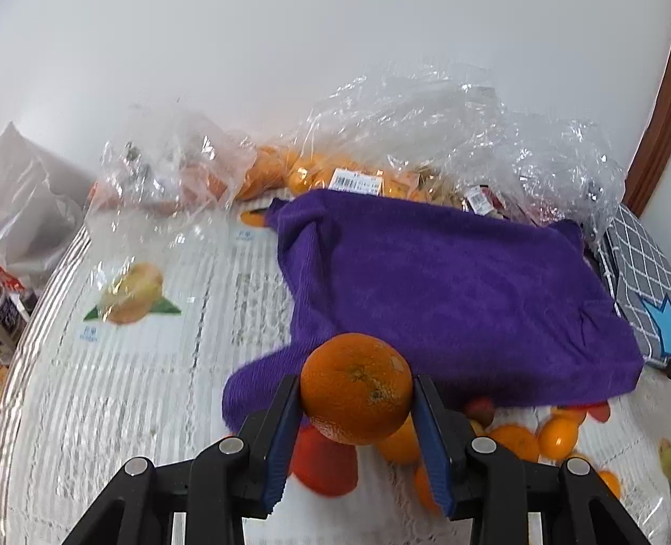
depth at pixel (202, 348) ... 21.2cm
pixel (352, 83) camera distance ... 35.4cm
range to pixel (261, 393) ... 16.9cm
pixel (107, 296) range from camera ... 22.2cm
